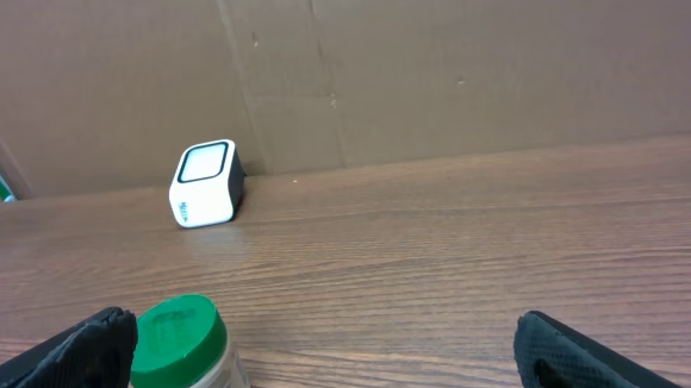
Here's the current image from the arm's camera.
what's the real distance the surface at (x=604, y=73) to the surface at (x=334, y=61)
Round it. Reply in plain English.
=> The real-world distance between the surface at (x=604, y=73) and the surface at (x=334, y=61) is approximately 37 cm.
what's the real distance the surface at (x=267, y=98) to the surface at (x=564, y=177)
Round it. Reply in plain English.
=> The real-world distance between the surface at (x=267, y=98) and the surface at (x=564, y=177) is approximately 45 cm.
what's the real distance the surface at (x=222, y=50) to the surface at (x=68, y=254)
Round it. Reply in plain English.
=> The real-world distance between the surface at (x=222, y=50) and the surface at (x=68, y=254) is approximately 39 cm.
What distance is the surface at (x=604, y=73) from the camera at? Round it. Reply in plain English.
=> Measured from the camera, the surface at (x=604, y=73) is 53 cm away.
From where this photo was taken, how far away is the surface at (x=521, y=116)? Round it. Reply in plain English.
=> From where the picture was taken, the surface at (x=521, y=116) is about 57 cm away.
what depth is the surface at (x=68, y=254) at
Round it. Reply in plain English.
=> Relative to the camera, the surface at (x=68, y=254) sits at a depth of 57 cm.
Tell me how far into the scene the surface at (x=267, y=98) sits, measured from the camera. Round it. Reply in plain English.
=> From where the picture was taken, the surface at (x=267, y=98) is about 64 cm away.
